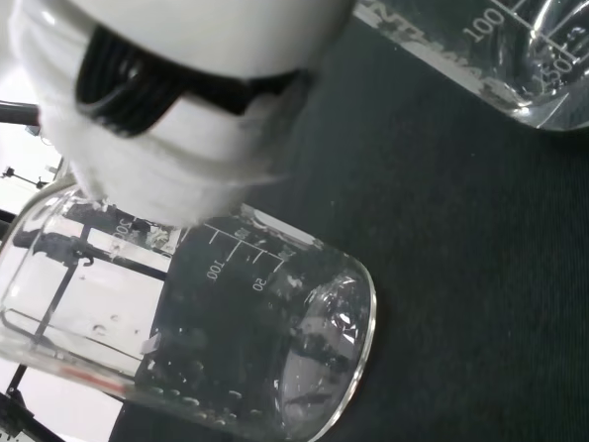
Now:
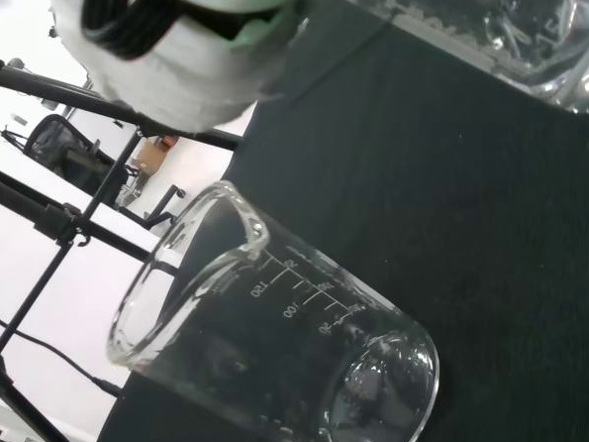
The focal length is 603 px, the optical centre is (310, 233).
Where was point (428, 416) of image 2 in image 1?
[366, 358]
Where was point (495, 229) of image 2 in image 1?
[427, 134]
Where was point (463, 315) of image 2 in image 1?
[399, 237]
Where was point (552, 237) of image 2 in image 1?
[481, 122]
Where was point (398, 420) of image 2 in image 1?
[332, 368]
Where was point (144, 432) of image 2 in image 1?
[135, 441]
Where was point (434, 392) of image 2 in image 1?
[370, 330]
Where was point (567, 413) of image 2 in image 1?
[502, 317]
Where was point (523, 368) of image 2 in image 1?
[456, 277]
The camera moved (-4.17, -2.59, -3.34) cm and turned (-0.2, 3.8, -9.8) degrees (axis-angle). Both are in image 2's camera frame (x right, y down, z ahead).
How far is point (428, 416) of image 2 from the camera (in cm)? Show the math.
Same point in image 1: (366, 358)
Lens distortion: small
Without the rotation = (366, 358) rotated by (0.2, -3.8, 9.8) degrees = (304, 360)
Parallax in x = 304 − 428 = -124 px
Pixels from centre = 304 − 310 = -6 px
Depth = (focal length × move right − pixels from centre × move ahead) / parallax = (603 × (-4.17) − (-6) × (-3.34)) / (-124) = (-2514.51 − 20.04) / (-124) = -2534.55 / (-124) = 20.4 cm
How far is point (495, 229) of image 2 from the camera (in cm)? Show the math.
Same point in image 1: (427, 134)
Lens distortion: small
Without the rotation = (427, 134) rotated by (0.2, -3.8, 9.8) degrees = (401, 151)
Parallax in x = 401 − 495 = -94 px
Pixels from centre = 401 − 310 = 91 px
Depth = (focal length × move right − pixels from centre × move ahead) / parallax = (603 × (-4.17) − 91 × (-3.34)) / (-94) = (-2514.51 − (-303.94)) / (-94) = -2210.57 / (-94) = 23.5 cm
